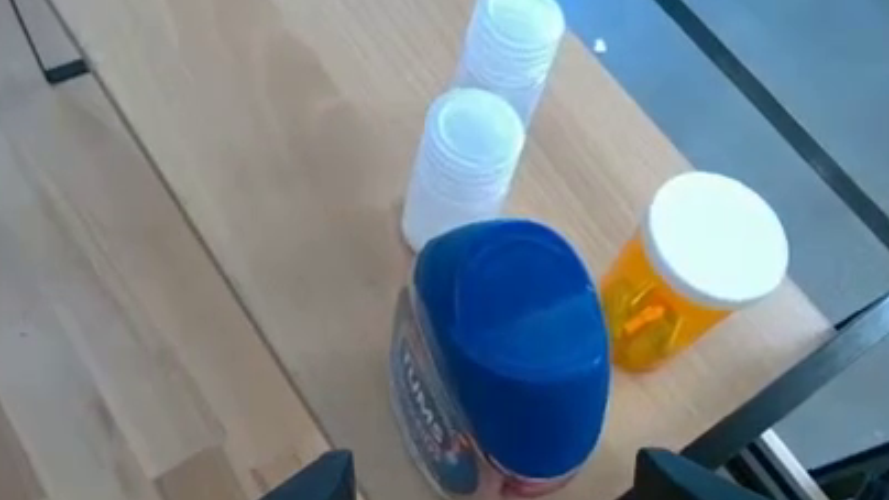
In standard image coordinates, is the x value of the orange white-capped bottle at [703, 267] less than half the image width? -> No
Between the orange white-capped bottle at [703, 267] and the blue bottle at [505, 388], which has the larger pixel column number, counting from the image's left edge: the orange white-capped bottle at [703, 267] or the blue bottle at [505, 388]? -> The orange white-capped bottle
